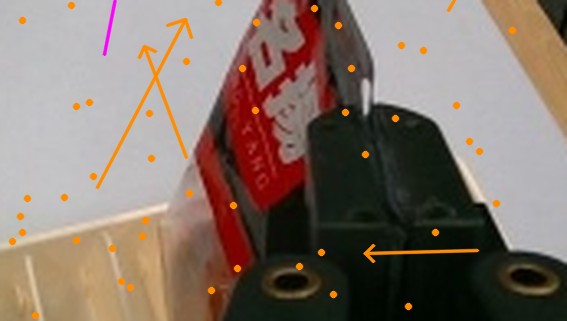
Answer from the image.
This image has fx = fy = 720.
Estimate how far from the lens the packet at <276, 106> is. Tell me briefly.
Maybe 14.3 cm.

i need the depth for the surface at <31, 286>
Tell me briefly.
Around 27.8 cm.

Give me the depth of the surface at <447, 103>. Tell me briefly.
That's 43.1 cm.

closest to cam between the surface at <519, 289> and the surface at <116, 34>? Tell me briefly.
The surface at <519, 289> is closer.

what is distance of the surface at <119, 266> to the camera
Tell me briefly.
Depth: 28.8 cm.

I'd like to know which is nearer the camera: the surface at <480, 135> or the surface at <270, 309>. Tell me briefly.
It looks like the surface at <270, 309> is nearer.

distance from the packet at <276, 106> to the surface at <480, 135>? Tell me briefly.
approx 30.9 cm

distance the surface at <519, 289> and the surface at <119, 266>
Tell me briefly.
It's about 23.8 cm.

